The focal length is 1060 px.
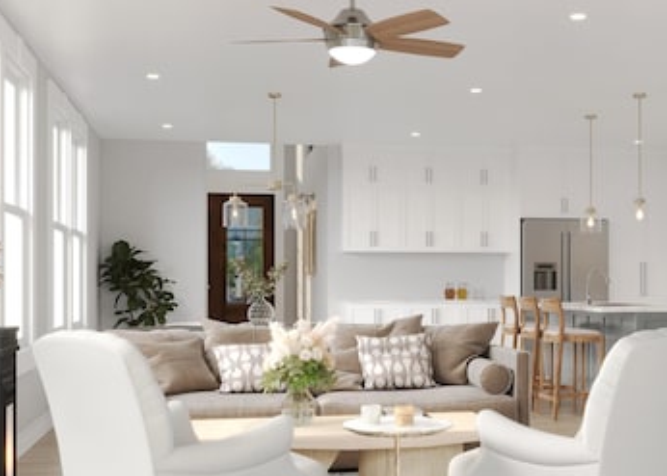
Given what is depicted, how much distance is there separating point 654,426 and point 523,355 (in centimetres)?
244

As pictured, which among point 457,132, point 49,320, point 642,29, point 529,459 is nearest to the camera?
point 529,459

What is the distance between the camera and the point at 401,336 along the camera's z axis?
265 inches

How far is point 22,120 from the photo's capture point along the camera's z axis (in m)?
7.27

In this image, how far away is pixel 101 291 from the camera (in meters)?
12.1

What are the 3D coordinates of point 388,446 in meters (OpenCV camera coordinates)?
(0.21, 0.79, 4.04)

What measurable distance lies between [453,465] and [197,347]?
9.34ft

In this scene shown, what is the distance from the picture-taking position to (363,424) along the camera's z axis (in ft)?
14.1

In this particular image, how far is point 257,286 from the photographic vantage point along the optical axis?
801cm

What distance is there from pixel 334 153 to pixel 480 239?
1950 mm

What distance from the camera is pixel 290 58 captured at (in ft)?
24.2

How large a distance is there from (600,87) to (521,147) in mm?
3567

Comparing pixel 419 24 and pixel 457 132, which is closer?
pixel 419 24

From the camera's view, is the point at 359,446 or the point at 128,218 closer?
the point at 359,446

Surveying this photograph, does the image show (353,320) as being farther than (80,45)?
Yes

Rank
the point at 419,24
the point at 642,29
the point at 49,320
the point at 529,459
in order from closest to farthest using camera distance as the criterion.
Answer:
1. the point at 529,459
2. the point at 419,24
3. the point at 642,29
4. the point at 49,320

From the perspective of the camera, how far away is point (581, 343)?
8975 mm

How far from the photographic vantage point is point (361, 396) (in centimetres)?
629

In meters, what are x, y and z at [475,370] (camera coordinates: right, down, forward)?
(0.87, 0.81, 6.46)

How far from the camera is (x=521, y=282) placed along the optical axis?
11954 millimetres

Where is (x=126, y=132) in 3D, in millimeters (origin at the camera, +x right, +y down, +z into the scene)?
(-2188, -1131, 11504)

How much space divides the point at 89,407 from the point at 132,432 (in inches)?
9.4

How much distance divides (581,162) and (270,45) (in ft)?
19.5
